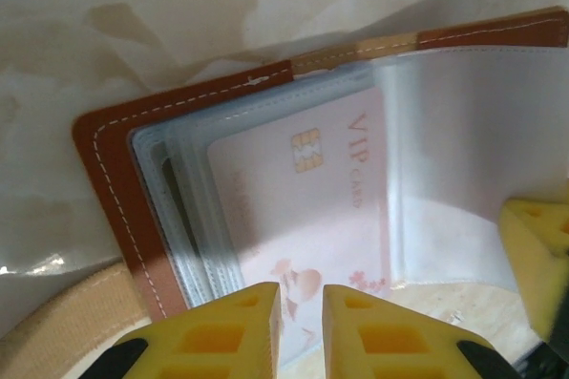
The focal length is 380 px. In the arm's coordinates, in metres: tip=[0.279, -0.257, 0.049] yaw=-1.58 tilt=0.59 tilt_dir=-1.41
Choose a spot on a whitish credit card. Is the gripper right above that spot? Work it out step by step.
Whitish credit card: pixel (305, 200)
Spot straight below the gripper: (264, 261)
Gap right in the picture ≈ 0.014 m
Gap up in the picture ≈ 0.017 m
Picture right, in the arm's axes = (cos(yaw), sin(yaw)) = (cos(-1.58), sin(-1.58)) = (-0.009, -1.000)
Picture up, in the arm's axes = (-sin(yaw), cos(yaw)) = (1.000, -0.009)
Move = gap right × picture right + gap up × picture up = 0.014 × (-0.009, -1.000) + 0.017 × (1.000, -0.009) = (0.017, -0.014) m
New position = tip + move = (0.279, -0.257) + (0.017, -0.014) = (0.296, -0.271) m
Distance to move = √(0.017² + (-0.014)²) = 0.022 m
Lined up (within 0.02 m)? 0.022 ≥ 0.02, so no
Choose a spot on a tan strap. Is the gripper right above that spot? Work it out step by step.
Tan strap: pixel (57, 333)
Spot straight below the gripper: (264, 261)
Gap right in the picture ≈ -0.054 m
Gap up in the picture ≈ -0.011 m
Picture right, in the arm's axes = (cos(yaw), sin(yaw)) = (cos(-1.58), sin(-1.58)) = (-0.009, -1.000)
Picture up, in the arm's axes = (-sin(yaw), cos(yaw)) = (1.000, -0.009)
Move = gap right × picture right + gap up × picture up = -0.054 × (-0.009, -1.000) + (-0.011) × (1.000, -0.009) = (-0.011, 0.054) m
New position = tip + move = (0.279, -0.257) + (-0.011, 0.054) = (0.268, -0.203) m
Distance to move = √((-0.011)² + 0.054²) = 0.055 m
Lined up (within 0.02 m)? 0.055 ≥ 0.02, so no
